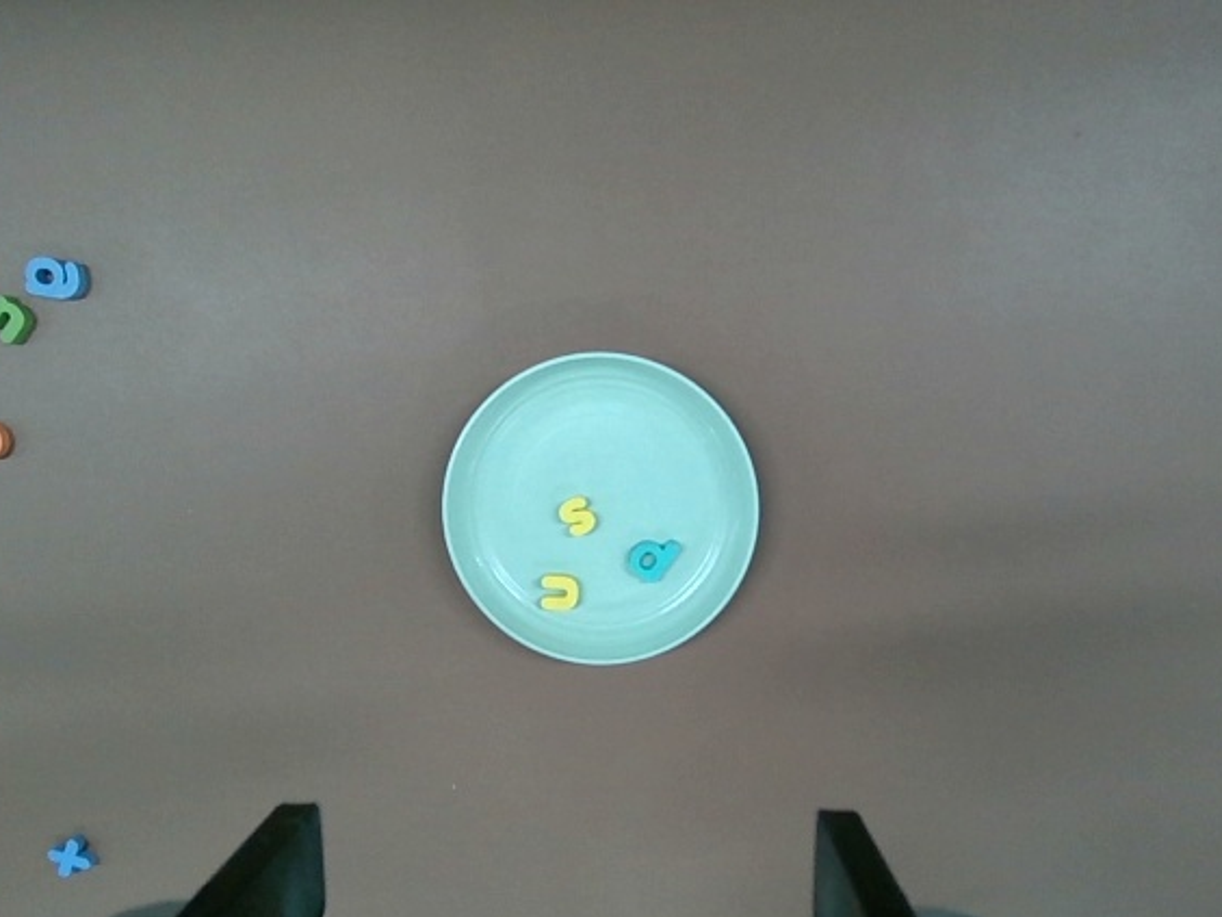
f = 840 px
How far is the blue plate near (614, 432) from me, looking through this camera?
538 millimeters.
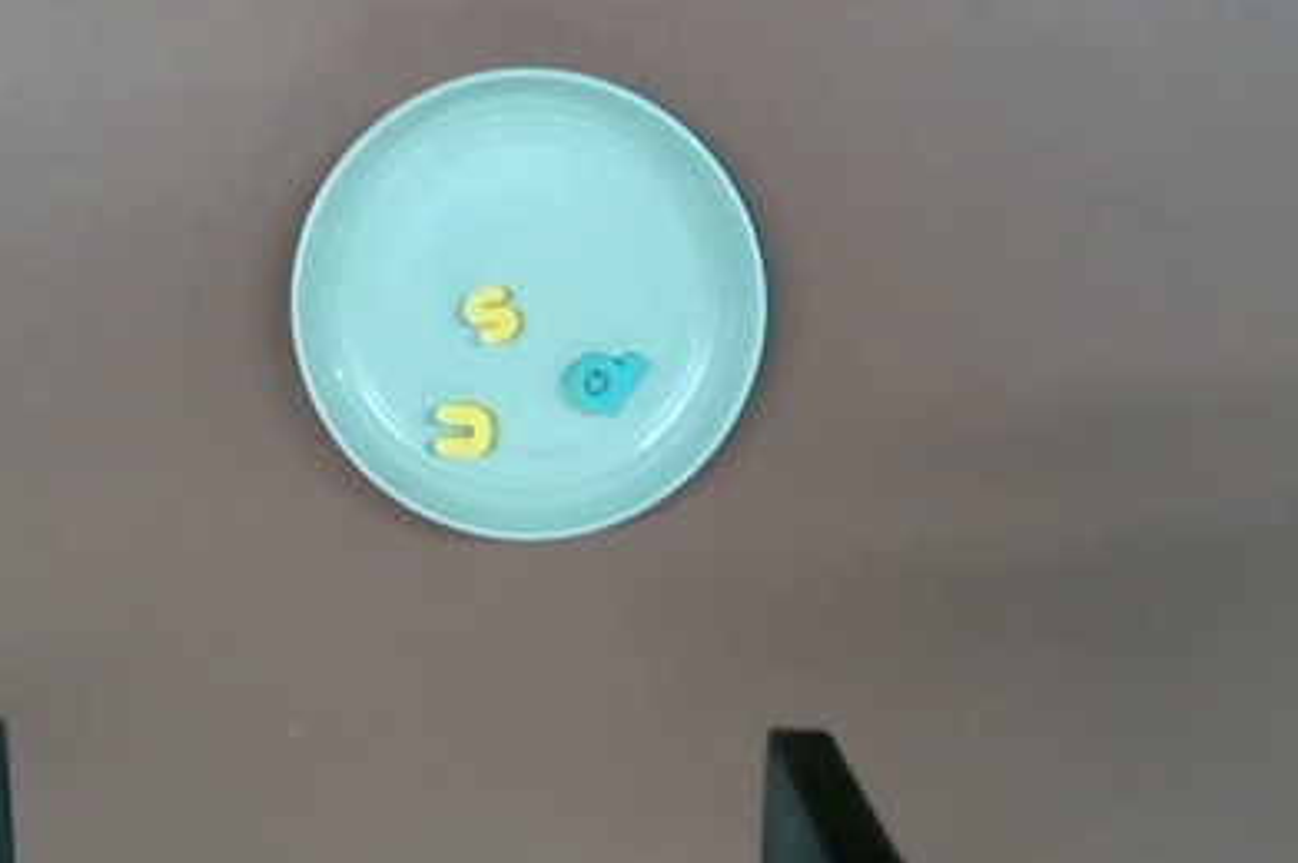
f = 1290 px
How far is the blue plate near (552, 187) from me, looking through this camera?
554 millimeters.
